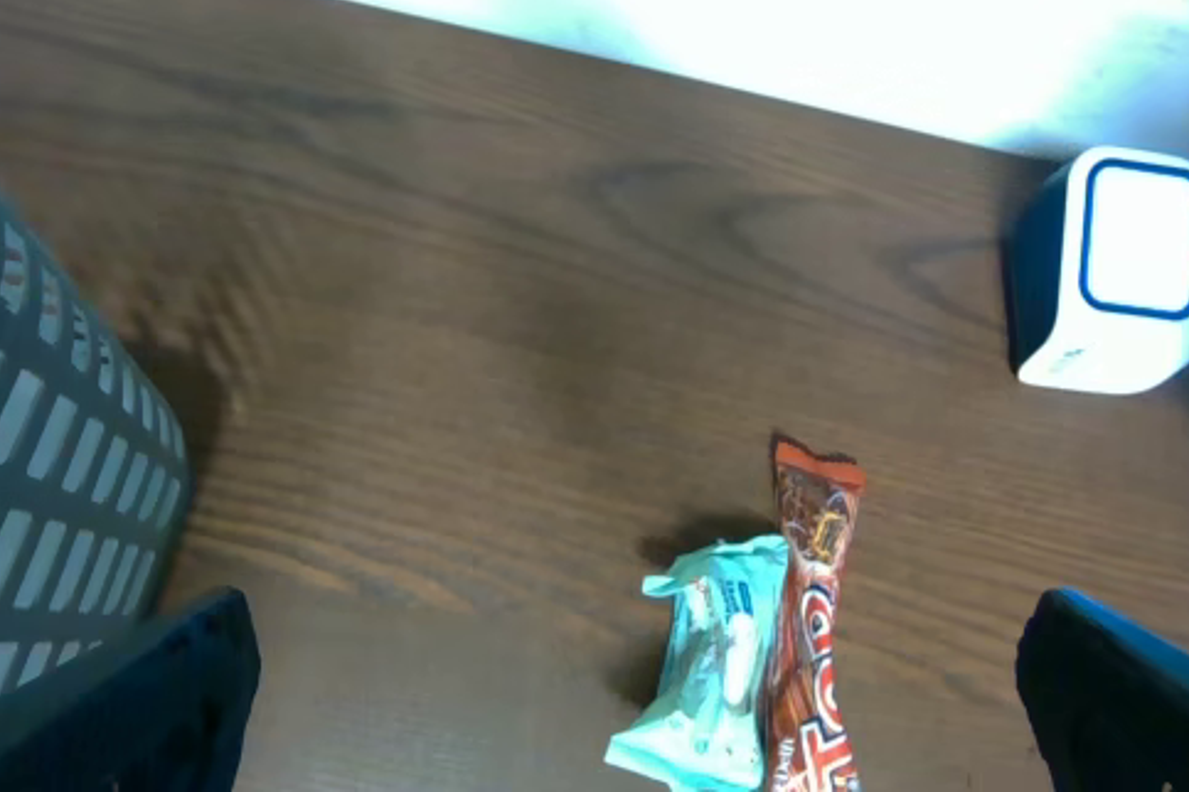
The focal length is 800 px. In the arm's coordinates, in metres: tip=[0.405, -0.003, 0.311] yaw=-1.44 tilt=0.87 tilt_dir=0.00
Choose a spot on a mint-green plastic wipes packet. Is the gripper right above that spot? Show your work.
Mint-green plastic wipes packet: at (692, 744)
Where the gripper would land: (530, 674)
Gap right in the picture ≈ 0.071 m
Gap up in the picture ≈ -0.027 m
Picture right, in the arm's axes = (cos(yaw), sin(yaw)) = (cos(-1.44), sin(-1.44)) = (0.130, -0.991)
Picture up, in the arm's axes = (-sin(yaw), cos(yaw)) = (0.991, 0.130)
Move = gap right × picture right + gap up × picture up = 0.071 × (0.130, -0.991) + (-0.027) × (0.991, 0.130) = (-0.018, -0.074) m
New position = tip + move = (0.405, -0.003) + (-0.018, -0.074) = (0.387, -0.077) m
Distance to move = √((-0.018)² + (-0.074)²) = 0.076 m
Lined up (within 0.02 m)? 0.076 ≥ 0.02, so no
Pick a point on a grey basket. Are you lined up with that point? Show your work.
Grey basket: at (16, 448)
Where the gripper would land: (530, 674)
Gap right in the picture ≈ -0.155 m
Gap up in the picture ≈ 0.055 m
Picture right, in the arm's axes = (cos(yaw), sin(yaw)) = (cos(-1.44), sin(-1.44)) = (0.130, -0.991)
Picture up, in the arm's axes = (-sin(yaw), cos(yaw)) = (0.991, 0.130)
Move = gap right × picture right + gap up × picture up = -0.155 × (0.130, -0.991) + 0.055 × (0.991, 0.130) = (0.034, 0.161) m
New position = tip + move = (0.405, -0.003) + (0.034, 0.161) = (0.439, 0.158) m
Distance to move = √(0.034² + 0.161²) = 0.165 m
Lined up (within 0.02 m)? 0.165 ≥ 0.02, so no
